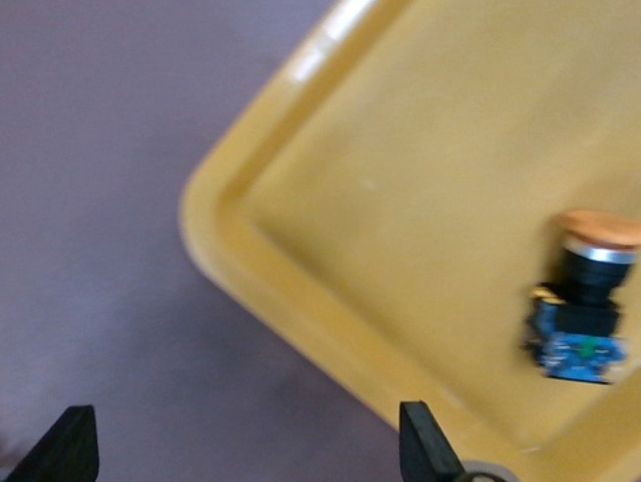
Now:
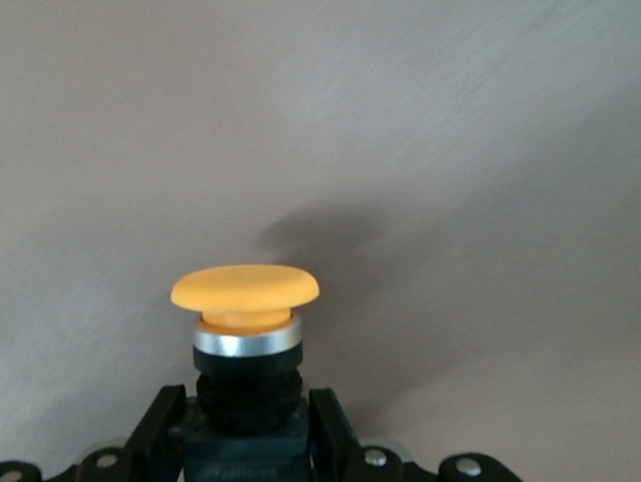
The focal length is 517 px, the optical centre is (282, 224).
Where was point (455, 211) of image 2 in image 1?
[60, 286]
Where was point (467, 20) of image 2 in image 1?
[17, 175]
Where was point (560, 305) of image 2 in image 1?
[142, 321]
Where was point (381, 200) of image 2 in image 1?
[17, 292]
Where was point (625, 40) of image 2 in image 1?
[111, 159]
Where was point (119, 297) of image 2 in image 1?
out of view
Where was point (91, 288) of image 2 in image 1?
out of view
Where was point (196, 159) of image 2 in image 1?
out of view
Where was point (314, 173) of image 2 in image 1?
out of view
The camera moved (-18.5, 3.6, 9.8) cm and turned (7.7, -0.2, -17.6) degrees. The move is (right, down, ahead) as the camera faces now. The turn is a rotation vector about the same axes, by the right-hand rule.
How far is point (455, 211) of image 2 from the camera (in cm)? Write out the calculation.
In image 1: (60, 286)
Lens distortion: small
Corrected for the turn = (60, 286) rotated by (-7.7, 0.2, 17.6) degrees = (39, 285)
Parallax in x = 39 - 455 = -416 px
Pixels from centre = 39 - 282 = -243 px
Depth = (focal length * move right - pixels from centre * move ahead) / parallax = (517 * (-18.5) - (-243) * 9.8) / (-416) = (-9564.5 - (-2381.4)) / (-416) = -7183.1 / (-416) = 17.3 cm
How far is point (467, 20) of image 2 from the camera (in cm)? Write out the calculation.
In image 1: (17, 175)
Lens distortion: small
Corrected for the turn = (17, 175) rotated by (-7.7, 0.2, 17.6) degrees = (39, 167)
Parallax in x = 39 - 467 = -428 px
Pixels from centre = 39 - 282 = -243 px
Depth = (focal length * move right - pixels from centre * move ahead) / parallax = (517 * (-18.5) - (-243) * 9.8) / (-428) = (-9564.5 - (-2381.4)) / (-428) = -7183.1 / (-428) = 16.8 cm
